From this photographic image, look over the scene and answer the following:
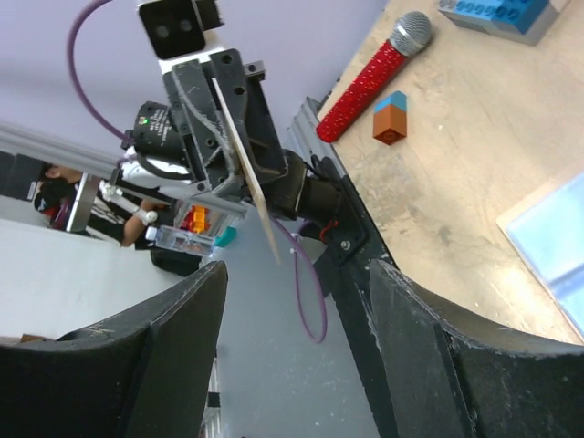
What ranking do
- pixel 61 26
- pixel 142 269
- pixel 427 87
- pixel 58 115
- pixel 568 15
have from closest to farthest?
1. pixel 568 15
2. pixel 427 87
3. pixel 61 26
4. pixel 58 115
5. pixel 142 269

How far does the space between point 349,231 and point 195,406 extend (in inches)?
16.41

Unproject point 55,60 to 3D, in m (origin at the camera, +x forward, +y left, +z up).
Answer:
(0.600, 0.413, 0.277)

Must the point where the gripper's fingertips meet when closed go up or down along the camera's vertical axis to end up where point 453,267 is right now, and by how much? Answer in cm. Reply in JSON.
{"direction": "down", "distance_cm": 2.6}

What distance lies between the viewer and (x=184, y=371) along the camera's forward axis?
96mm

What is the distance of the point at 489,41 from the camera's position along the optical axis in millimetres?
395

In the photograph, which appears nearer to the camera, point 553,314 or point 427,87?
point 553,314

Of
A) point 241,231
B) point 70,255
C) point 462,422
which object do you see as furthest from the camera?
point 70,255

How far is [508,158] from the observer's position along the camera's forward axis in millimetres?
343

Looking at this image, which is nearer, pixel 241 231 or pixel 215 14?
pixel 215 14

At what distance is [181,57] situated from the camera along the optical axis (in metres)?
0.28

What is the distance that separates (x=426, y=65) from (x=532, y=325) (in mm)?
347

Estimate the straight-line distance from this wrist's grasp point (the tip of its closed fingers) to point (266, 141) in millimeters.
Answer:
151

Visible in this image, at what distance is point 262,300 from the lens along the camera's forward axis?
2.240ft

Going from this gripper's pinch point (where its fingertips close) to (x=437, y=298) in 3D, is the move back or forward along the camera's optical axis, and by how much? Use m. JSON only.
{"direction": "back", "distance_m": 0.050}

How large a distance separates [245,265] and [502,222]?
56.4 centimetres

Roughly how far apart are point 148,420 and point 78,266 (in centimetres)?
298.7

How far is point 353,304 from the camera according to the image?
0.47 m

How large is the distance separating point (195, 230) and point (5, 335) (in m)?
1.76

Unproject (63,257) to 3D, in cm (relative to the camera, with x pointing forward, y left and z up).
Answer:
(257.4, 170.9, -24.0)

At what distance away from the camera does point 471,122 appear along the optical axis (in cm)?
38.9

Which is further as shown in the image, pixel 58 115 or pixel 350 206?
pixel 58 115

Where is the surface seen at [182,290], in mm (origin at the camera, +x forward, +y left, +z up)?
(105, 34, -19)

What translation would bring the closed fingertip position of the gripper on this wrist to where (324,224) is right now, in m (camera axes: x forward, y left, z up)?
(0.396, -0.039, 0.017)

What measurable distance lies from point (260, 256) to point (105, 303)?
229.0 cm

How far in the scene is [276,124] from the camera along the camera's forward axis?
77.4cm

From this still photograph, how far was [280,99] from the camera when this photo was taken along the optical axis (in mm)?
730
